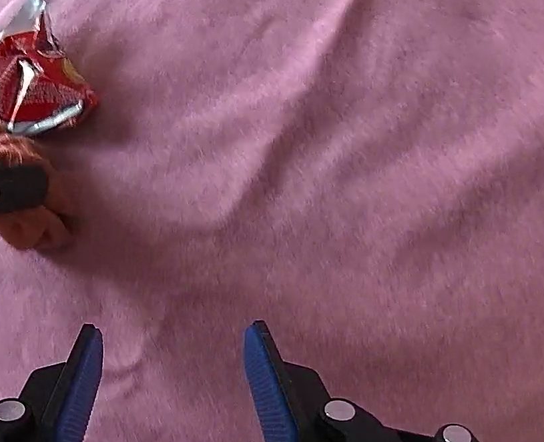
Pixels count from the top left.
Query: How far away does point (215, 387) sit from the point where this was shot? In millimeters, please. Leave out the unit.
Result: 155
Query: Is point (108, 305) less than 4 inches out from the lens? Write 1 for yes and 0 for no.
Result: 0
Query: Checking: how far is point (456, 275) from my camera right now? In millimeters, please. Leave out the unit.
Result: 159
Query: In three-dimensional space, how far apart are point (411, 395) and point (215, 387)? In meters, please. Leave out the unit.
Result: 0.081
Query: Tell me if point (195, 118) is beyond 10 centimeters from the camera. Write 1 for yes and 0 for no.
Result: 1
